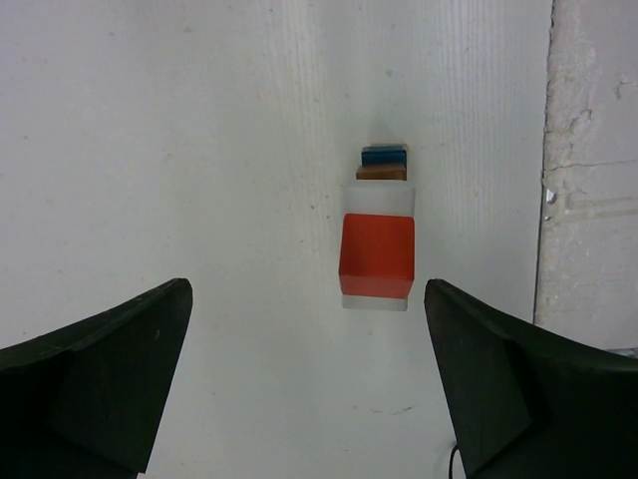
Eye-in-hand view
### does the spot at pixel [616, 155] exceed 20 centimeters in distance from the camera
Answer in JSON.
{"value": true}

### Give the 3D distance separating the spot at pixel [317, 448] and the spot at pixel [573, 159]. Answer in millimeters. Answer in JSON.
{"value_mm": 377}

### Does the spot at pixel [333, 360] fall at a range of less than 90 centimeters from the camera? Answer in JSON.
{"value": true}

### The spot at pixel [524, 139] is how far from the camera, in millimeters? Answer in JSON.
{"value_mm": 296}

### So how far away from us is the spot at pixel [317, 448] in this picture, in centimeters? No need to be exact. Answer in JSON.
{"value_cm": 43}

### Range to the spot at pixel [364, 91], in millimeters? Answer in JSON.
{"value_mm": 300}

